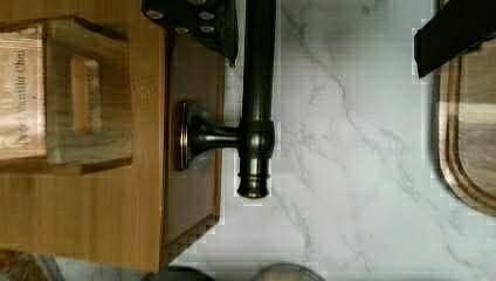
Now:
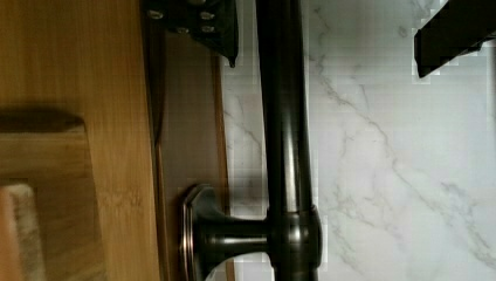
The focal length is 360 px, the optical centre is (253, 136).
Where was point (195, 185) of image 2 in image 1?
[195, 100]
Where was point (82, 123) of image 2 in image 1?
[126, 39]
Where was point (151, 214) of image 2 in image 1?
[162, 99]
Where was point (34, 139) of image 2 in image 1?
[101, 38]
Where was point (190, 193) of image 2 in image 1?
[189, 101]
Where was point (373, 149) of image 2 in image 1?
[334, 99]
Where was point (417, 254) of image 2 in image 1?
[356, 182]
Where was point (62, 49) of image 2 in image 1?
out of view
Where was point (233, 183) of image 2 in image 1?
[226, 115]
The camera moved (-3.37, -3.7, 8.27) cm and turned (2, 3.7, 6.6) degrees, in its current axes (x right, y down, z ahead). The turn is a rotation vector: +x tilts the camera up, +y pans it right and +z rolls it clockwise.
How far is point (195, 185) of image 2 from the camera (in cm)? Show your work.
Match in image 1: (195, 100)
Lens distortion: small
With the camera's turn undone = (195, 100) rotated by (-2, -3.7, -6.6) degrees = (168, 121)
Parallax in y = 121 − 185 = -64 px
Pixels from centre = 121 − 136 = -15 px
Depth = (focal length × move down − pixels from centre × move ahead) ÷ parallax = (360 × (-3.7) − (-15) × 8.27) ÷ (-64) = (-1332 − (-124.05)) ÷ (-64) = -1207.95 ÷ (-64) = 18.9 cm
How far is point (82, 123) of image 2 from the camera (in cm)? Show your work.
Match in image 1: (126, 39)
Lens distortion: small
With the camera's turn undone = (126, 39) rotated by (-2, -3.7, -6.6) degrees = (91, 67)
Parallax in y = 67 − 123 = -56 px
Pixels from centre = 67 − 136 = -69 px
Depth = (focal length × move down − pixels from centre × move ahead) ÷ parallax = (360 × (-3.7) − (-69) × 8.27) ÷ (-56) = (-1332 − (-570.63)) ÷ (-56) = -761.37 ÷ (-56) = 13.6 cm
